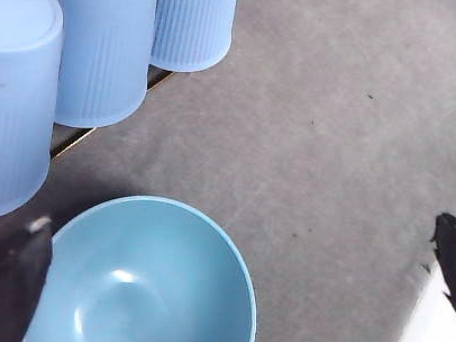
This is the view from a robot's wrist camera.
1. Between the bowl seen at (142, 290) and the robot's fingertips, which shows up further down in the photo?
The bowl seen at (142, 290) is further down in the photo.
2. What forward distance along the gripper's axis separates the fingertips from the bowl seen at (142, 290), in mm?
Roughly 148 millimeters ahead of the tips.
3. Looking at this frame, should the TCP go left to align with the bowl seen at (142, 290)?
Yes
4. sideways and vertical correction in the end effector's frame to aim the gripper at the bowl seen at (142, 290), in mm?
The gripper should go 63 millimeters to the left and 141 millimeters down.
